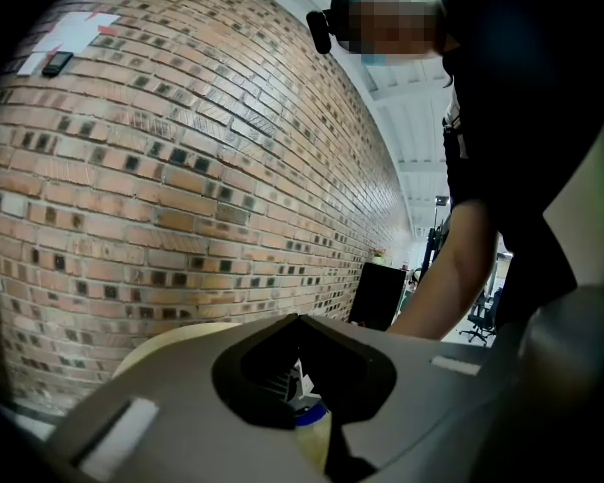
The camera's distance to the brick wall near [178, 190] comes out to fourteen inches.
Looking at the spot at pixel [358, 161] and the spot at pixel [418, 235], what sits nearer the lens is the spot at pixel [358, 161].
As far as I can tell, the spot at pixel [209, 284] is eighteen inches from the camera.
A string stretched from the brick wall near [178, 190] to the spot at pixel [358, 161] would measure forty-eight inches.
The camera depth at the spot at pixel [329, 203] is thirty-five inches.
